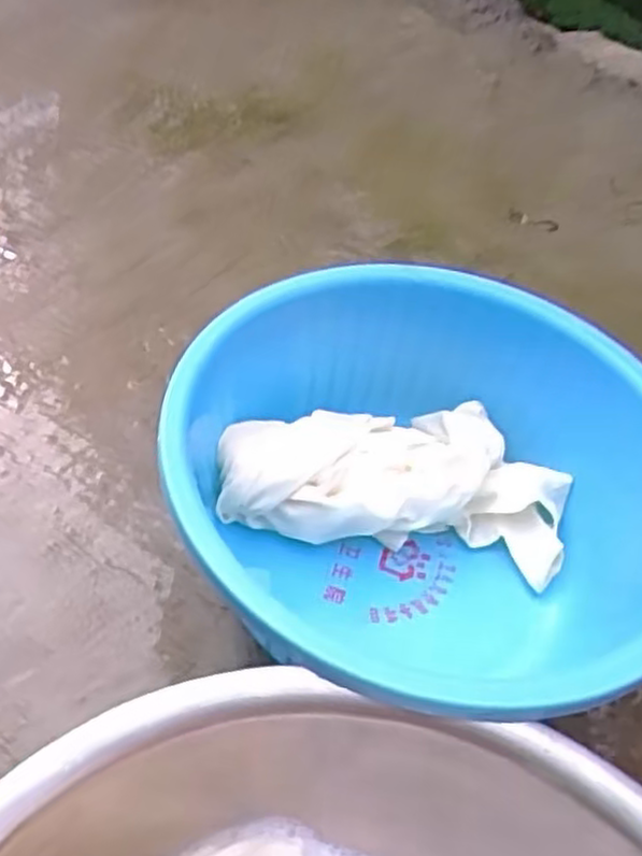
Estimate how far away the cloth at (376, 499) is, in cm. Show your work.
Endpoints: (221, 436), (565, 508)
Real size ≈ 28.1 cm
Apparent size = √((565 - 221)² + (508 - 436)²) = 351 px
Focal length ≈ 800 px
Distance = focal length · real size / apparent size = 800 · 28.1 / 351 = 64.0 cm
